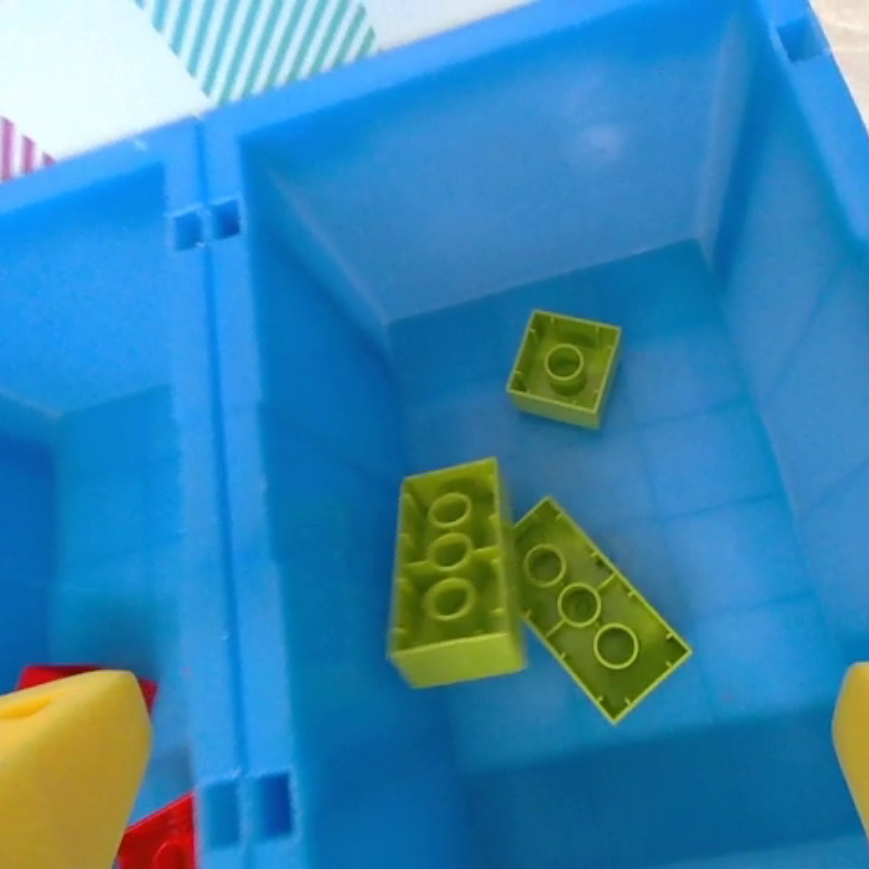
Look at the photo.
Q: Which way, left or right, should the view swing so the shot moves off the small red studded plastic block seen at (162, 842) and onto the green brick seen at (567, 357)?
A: Right.
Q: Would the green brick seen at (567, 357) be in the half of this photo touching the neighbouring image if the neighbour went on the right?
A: Yes.
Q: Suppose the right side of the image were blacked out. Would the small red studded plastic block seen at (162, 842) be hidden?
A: No.
